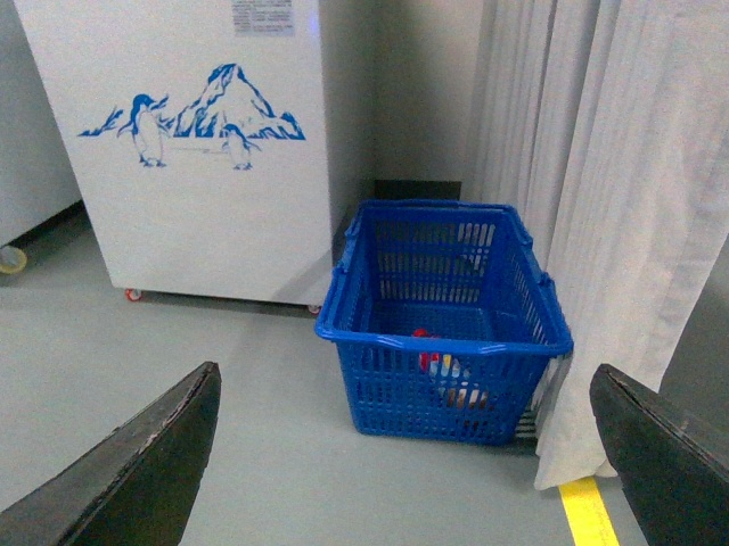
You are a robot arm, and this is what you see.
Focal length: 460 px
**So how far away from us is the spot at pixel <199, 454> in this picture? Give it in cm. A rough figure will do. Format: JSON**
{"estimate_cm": 9}

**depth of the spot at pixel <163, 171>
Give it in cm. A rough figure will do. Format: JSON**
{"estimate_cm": 80}

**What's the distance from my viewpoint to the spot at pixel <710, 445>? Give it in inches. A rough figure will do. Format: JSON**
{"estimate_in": 3}

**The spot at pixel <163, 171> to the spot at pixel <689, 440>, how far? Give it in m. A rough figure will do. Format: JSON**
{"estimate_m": 0.86}

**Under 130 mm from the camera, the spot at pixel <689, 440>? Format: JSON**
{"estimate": true}

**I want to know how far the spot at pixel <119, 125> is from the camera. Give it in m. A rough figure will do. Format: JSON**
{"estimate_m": 0.76}

